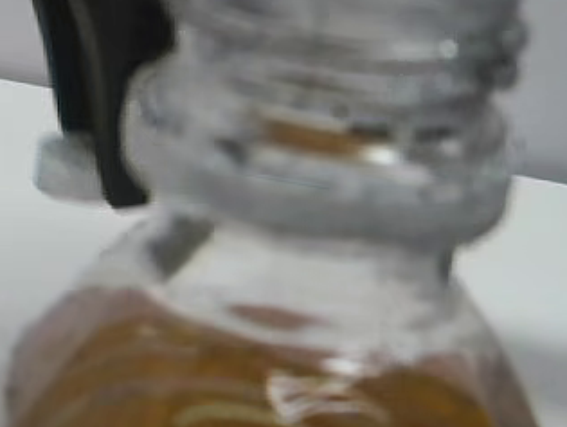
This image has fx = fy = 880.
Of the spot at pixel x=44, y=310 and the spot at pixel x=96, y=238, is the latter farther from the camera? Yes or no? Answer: yes
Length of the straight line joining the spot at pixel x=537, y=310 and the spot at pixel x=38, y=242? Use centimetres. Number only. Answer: 24.6
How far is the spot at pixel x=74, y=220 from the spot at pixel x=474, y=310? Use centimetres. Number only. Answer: 20.7
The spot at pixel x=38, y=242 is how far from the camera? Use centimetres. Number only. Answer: 43.4
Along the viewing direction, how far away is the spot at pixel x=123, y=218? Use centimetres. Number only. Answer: 46.7
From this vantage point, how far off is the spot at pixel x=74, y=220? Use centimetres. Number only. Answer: 46.0
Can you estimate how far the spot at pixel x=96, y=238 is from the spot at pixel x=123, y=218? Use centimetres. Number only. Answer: 2.6
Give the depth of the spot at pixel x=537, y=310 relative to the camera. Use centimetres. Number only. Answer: 43.7
